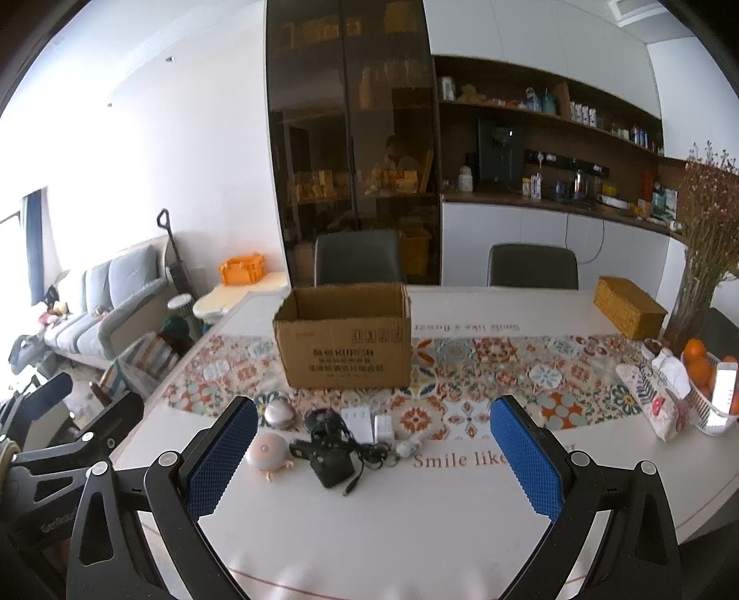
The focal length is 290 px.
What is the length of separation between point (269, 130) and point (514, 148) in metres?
1.334

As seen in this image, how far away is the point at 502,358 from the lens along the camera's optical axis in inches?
22.31

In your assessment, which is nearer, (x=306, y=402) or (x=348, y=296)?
(x=306, y=402)

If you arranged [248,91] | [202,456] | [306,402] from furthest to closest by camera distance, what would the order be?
[248,91], [306,402], [202,456]

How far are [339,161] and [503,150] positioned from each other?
3.004ft

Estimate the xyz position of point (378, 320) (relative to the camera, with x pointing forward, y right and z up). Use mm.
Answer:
(440, 7, -4)

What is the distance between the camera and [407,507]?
0.313 metres

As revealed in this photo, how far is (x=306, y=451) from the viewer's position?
1.238ft

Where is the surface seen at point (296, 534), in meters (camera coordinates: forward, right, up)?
(0.280, -0.100, -0.281)

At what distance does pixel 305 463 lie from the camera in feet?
1.255

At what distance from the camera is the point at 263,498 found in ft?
1.067

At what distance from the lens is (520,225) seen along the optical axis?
3.809 feet

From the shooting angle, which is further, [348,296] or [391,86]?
[391,86]

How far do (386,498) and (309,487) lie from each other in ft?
0.359

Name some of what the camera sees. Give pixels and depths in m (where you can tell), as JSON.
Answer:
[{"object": "lamp", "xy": [268, 455], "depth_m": 0.362}, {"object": "adapter", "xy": [330, 464], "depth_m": 0.334}, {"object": "box", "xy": [347, 337], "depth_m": 0.457}, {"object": "cable", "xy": [365, 453]}]

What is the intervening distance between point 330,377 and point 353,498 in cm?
22.7

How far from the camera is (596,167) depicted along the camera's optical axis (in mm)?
1210

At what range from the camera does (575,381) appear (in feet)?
1.546
